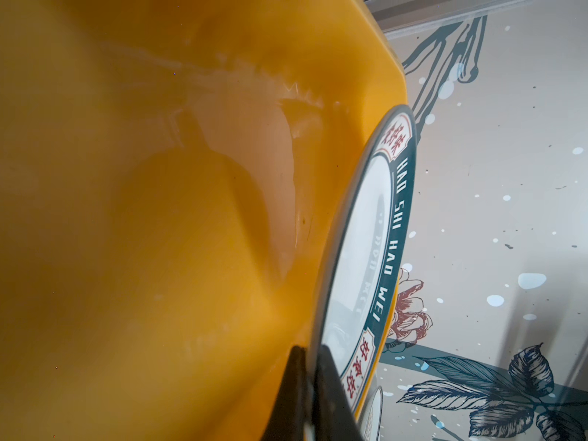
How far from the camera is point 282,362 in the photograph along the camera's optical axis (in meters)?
0.20

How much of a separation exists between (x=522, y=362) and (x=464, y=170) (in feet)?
1.17

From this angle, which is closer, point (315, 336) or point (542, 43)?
point (315, 336)

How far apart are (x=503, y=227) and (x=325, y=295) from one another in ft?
1.27

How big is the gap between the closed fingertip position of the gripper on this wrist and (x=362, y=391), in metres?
0.12

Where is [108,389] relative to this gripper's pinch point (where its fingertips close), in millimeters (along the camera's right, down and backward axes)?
(-81, 17, -14)

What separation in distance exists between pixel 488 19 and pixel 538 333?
44.0 cm

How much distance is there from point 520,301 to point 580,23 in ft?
1.13

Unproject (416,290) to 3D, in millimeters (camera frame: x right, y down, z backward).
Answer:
(233, 122, -457)

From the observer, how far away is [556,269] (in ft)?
1.08

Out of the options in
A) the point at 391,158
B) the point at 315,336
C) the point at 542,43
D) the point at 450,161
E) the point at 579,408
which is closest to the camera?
the point at 315,336

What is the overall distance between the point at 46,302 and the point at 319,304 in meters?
0.09

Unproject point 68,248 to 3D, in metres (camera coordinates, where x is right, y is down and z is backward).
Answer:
(-0.079, 0.009, -0.093)

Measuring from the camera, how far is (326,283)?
83 mm

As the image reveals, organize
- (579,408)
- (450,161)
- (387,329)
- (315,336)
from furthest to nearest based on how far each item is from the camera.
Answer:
1. (579,408)
2. (450,161)
3. (387,329)
4. (315,336)

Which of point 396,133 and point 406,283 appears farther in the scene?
point 406,283

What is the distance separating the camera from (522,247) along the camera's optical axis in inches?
13.30

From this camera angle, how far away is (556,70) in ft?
0.80

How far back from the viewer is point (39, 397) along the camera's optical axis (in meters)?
0.09

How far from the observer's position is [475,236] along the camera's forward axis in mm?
362

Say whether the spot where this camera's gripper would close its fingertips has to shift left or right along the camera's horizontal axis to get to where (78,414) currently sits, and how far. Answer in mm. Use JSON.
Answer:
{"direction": "left", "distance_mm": 86}

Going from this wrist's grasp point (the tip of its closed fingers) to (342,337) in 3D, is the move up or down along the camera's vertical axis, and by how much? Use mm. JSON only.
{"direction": "down", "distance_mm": 27}

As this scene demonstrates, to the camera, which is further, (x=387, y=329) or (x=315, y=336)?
(x=387, y=329)

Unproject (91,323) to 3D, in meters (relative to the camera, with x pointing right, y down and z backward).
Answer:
(-0.077, 0.037, -0.101)

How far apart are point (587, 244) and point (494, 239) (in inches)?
3.82

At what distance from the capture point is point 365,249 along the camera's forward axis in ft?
0.59

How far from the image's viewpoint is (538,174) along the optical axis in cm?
29.0
